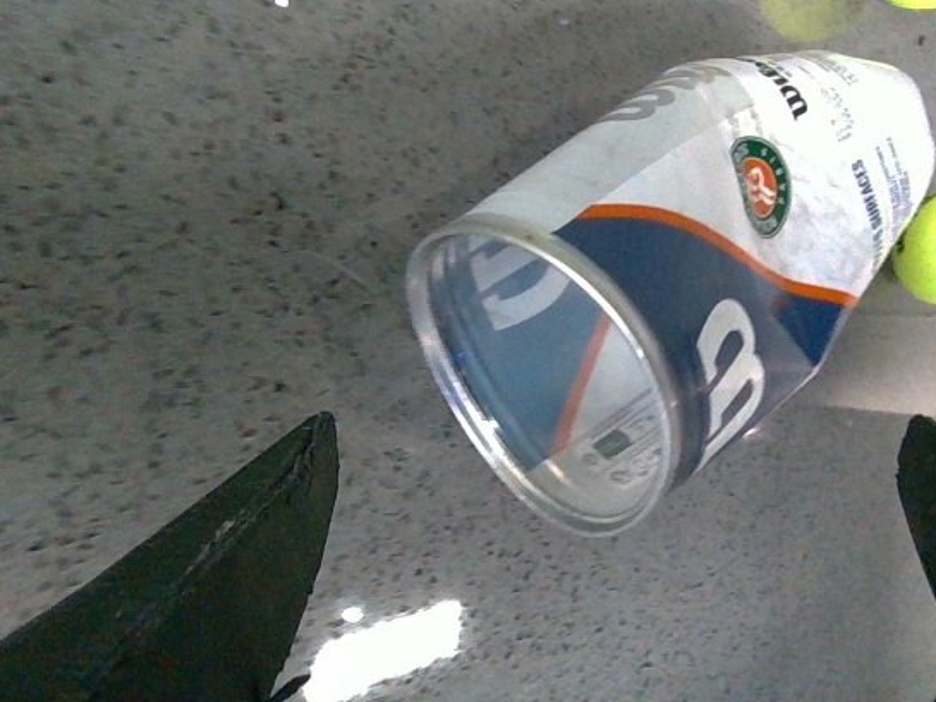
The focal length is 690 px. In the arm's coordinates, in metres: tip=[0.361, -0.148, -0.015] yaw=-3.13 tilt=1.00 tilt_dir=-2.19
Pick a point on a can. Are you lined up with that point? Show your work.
Can: at (643, 294)
Going straight down, the gripper lands at: (351, 445)
Gap right in the image ≈ 0.019 m
Gap up in the image ≈ 0.028 m
Image right, in the arm's axes = (cos(yaw), sin(yaw)) = (cos(-3.13), sin(-3.13)) = (-1.000, -0.012)
Image up, in the arm's axes = (-sin(yaw), cos(yaw)) = (0.012, -1.000)
Move = gap right × image right + gap up × image up = 0.019 × (-1.000, -0.012) + 0.028 × (0.012, -1.000) = (-0.019, -0.028) m
Goal = tip + move = (0.361, -0.148) + (-0.019, -0.028) = (0.342, -0.176) m
Length of the move = √((-0.019)² + (-0.028)²) = 0.034 m
Lined up (within 0.02 m)? 0.034 ≥ 0.02, so no
